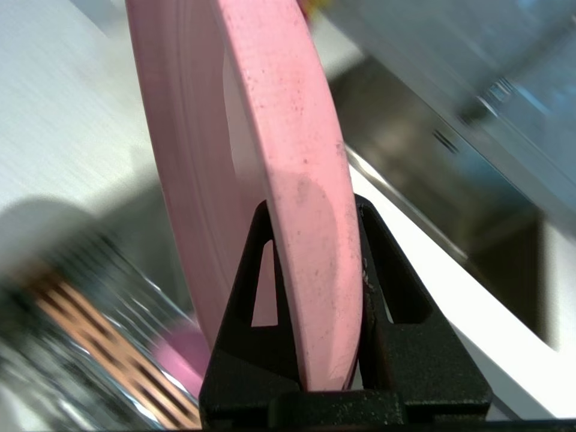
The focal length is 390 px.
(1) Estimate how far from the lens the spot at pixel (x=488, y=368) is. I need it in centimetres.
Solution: About 49.2 centimetres
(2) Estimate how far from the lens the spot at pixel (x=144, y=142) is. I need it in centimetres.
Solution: About 43.2 centimetres
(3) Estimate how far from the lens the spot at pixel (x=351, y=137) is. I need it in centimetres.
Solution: About 97.4 centimetres
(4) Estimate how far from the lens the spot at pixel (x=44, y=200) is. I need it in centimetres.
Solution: About 34.0 centimetres
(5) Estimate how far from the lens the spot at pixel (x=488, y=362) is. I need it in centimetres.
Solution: About 49.1 centimetres
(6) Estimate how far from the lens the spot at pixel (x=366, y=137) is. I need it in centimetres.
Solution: About 95.3 centimetres
